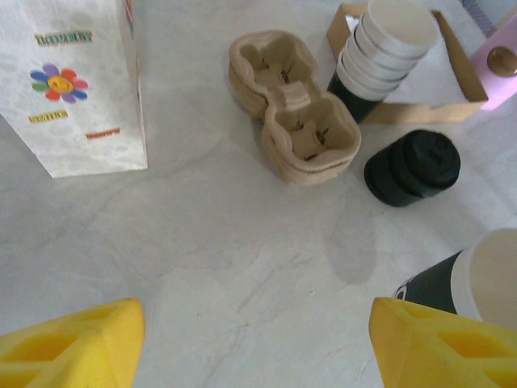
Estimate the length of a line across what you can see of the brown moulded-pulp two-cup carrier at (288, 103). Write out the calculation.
Real size ≈ 22.3 cm
Edges: (244, 36), (335, 175)
Size in pixels = √((335 - 244)² + (175 - 36)²) = 166 px
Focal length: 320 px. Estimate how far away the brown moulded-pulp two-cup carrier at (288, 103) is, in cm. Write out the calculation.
Depth = focal length · real size / size in pixels = 320 · 22.3 / 166 = 43.0 cm
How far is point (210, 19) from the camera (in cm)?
54.1
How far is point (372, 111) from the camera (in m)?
0.481
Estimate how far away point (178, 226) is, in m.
0.385
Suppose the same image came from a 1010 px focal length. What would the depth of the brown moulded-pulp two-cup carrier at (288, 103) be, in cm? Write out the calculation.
Depth = focal length · real size / size in pixels = 1010 · 22.3 / 166 = 135.7 cm
